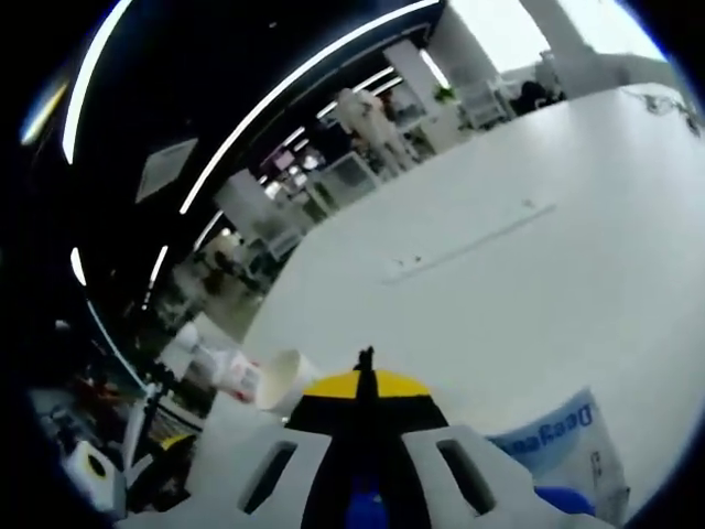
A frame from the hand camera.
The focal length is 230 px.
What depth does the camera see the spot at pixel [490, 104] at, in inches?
The spot at pixel [490, 104] sits about 78.8 in away.
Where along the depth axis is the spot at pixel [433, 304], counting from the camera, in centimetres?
About 27.7 cm from the camera.
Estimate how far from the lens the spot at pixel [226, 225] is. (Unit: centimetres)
It's about 473.5 cm away.
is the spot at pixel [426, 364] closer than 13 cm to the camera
nope
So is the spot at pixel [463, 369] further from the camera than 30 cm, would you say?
nope
